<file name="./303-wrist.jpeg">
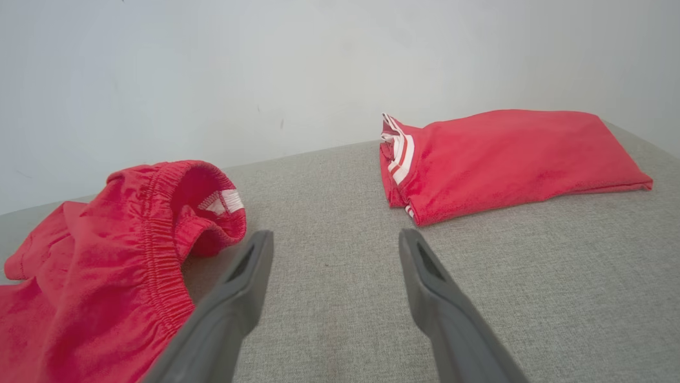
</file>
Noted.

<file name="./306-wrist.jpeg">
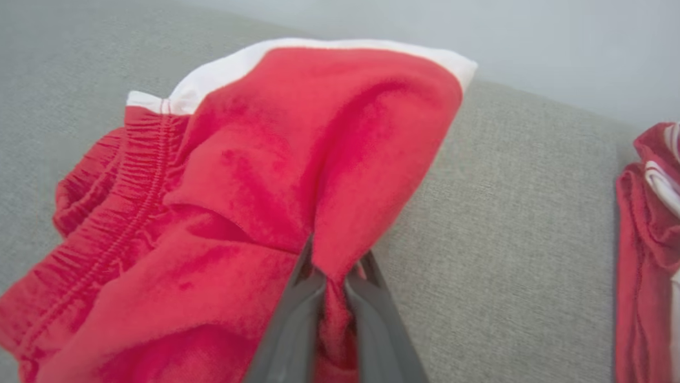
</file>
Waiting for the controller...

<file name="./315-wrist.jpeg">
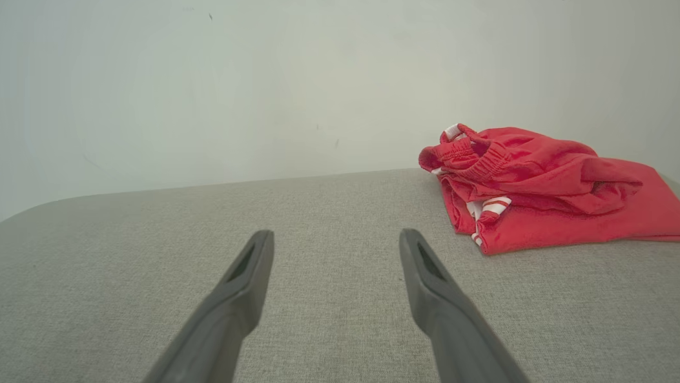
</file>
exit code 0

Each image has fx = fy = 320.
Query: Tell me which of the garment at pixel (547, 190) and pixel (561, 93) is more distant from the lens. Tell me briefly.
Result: Pixel (561, 93), by depth.
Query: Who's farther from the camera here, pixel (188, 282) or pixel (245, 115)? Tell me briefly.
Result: It's pixel (245, 115).
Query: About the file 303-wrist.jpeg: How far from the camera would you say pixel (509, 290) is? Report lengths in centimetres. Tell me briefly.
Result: It's 18.4 cm away.
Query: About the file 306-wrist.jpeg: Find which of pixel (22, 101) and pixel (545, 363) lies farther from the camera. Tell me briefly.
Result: Pixel (22, 101) is further.
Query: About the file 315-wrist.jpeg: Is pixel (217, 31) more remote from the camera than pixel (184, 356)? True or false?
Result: true
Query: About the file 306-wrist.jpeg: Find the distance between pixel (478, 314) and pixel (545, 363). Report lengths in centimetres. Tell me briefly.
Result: Best guess: 3.3 cm.
